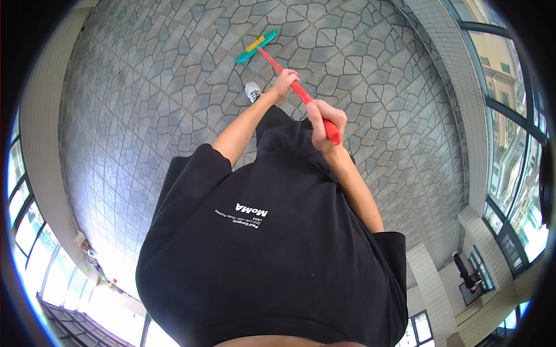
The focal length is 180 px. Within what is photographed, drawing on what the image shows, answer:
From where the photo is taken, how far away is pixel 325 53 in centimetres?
105.2

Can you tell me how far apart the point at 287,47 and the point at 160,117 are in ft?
4.10

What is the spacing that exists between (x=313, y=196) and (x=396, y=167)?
1.78 m

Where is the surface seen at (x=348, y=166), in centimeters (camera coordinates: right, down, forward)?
(13.9, -3.6, 35.7)

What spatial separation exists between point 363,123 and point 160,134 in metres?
1.90

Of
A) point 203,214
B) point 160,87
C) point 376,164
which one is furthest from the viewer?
point 376,164

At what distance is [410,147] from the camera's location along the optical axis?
149.5 cm

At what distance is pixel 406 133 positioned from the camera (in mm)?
1414

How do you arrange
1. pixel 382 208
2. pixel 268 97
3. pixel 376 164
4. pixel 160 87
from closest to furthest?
pixel 268 97, pixel 160 87, pixel 376 164, pixel 382 208

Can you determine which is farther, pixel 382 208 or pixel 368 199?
pixel 382 208

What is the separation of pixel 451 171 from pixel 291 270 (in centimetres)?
276.7

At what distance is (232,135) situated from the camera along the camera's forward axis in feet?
1.22

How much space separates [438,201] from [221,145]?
2993 millimetres

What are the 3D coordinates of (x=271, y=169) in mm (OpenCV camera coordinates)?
(-21, -29, 356)

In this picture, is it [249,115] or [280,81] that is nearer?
[249,115]

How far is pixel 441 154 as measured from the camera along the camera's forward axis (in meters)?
1.49

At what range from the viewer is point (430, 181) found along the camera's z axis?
1.73 metres

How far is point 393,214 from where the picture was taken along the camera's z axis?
2013 mm

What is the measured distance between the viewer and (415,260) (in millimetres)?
2280

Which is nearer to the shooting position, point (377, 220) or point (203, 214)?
point (203, 214)

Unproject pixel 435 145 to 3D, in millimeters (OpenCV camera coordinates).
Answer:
(1775, -447, 1456)

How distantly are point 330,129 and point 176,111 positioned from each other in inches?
59.79

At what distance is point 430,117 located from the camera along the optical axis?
4.211 feet
